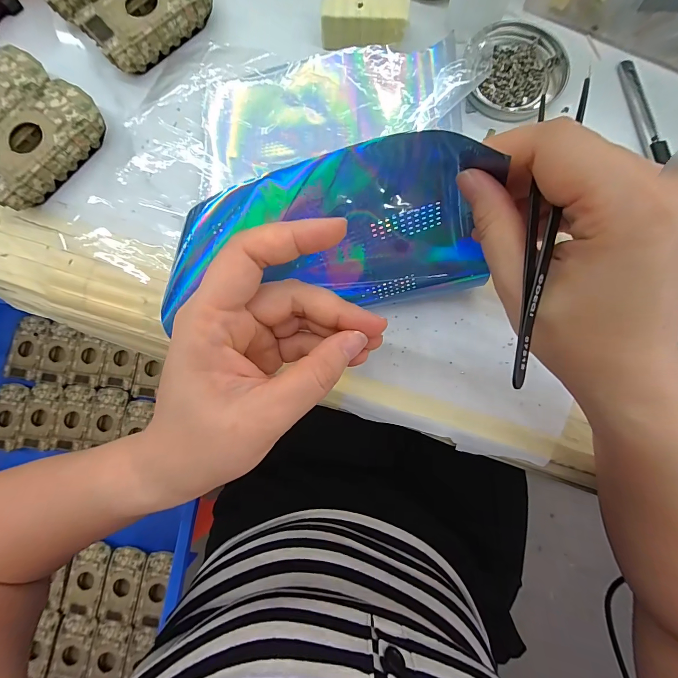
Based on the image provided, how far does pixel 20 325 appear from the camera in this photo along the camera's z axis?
1.695 ft

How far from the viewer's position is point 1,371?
0.513 m

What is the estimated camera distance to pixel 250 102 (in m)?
0.242

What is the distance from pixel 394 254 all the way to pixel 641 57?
0.287 metres

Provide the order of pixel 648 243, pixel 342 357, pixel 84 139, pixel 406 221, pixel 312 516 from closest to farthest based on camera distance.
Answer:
pixel 648 243 < pixel 342 357 < pixel 406 221 < pixel 84 139 < pixel 312 516

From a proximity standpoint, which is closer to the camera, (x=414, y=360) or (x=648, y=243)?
(x=648, y=243)

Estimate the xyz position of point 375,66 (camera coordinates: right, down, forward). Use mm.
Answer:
(27, -197, 236)

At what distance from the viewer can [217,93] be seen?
247 millimetres

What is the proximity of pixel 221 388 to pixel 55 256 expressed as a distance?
0.687 feet

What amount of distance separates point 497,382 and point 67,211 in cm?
34.6

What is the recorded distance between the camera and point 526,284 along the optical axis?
13.1cm

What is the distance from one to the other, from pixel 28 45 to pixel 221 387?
0.387m

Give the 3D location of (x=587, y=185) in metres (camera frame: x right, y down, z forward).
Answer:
(0.085, -0.052, 0.111)

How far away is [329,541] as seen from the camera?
286 mm

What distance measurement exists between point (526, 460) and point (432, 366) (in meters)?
0.091

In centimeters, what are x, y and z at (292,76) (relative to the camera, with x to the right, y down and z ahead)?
(-3.4, -19.7, 24.7)

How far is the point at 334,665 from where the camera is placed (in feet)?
0.558

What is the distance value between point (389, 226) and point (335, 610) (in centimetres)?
23.2

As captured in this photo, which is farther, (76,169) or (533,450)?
(76,169)

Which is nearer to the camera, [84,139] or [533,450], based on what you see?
[533,450]

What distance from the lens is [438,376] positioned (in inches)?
9.04

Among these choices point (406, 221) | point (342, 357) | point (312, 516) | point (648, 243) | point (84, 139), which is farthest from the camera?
point (312, 516)

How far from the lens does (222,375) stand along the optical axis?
13.7cm
